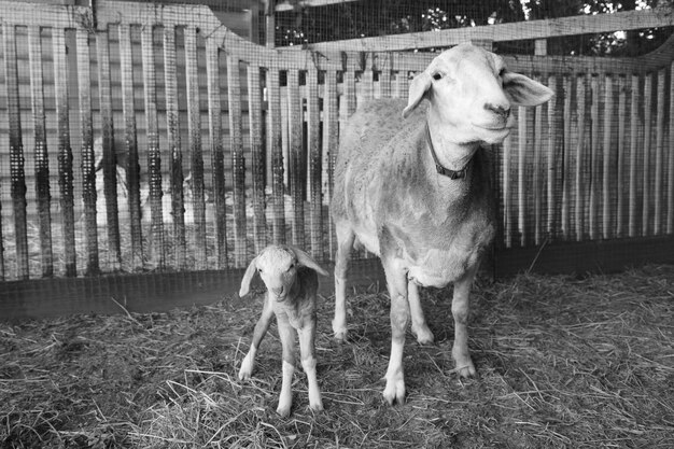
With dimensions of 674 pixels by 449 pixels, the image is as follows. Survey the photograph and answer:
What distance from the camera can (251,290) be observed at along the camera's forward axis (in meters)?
5.15

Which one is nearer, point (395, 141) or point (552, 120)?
point (395, 141)

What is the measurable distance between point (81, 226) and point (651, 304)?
5801 mm

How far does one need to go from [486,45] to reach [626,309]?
2508mm

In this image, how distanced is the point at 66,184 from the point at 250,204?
9.97 feet

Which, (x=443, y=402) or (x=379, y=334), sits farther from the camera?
(x=379, y=334)

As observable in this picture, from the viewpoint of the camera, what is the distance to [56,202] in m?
7.47

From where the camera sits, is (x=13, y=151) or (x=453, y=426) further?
(x=13, y=151)

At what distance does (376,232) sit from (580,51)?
3.73 m

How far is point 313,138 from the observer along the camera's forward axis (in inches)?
202

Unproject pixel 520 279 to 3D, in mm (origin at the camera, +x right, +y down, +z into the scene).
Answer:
(1666, 498, 5484)

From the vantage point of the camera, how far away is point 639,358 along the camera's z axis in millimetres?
3820

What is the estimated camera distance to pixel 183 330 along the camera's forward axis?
4.30 metres

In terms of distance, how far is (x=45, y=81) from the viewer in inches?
333

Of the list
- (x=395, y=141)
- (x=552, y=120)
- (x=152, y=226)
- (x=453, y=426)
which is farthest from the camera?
(x=552, y=120)

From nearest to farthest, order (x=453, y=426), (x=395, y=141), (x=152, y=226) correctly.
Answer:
(x=453, y=426)
(x=395, y=141)
(x=152, y=226)

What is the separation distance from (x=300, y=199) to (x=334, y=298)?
88 centimetres

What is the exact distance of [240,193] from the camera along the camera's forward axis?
4.95 m

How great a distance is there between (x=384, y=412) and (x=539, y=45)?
4.14m

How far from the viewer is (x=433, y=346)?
4047 mm

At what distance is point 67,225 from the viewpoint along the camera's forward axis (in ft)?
15.0

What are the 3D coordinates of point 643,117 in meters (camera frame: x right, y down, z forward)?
(3.06, -1.06, 6.03)

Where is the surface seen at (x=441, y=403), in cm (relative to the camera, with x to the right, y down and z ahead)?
(57, 96, 325)
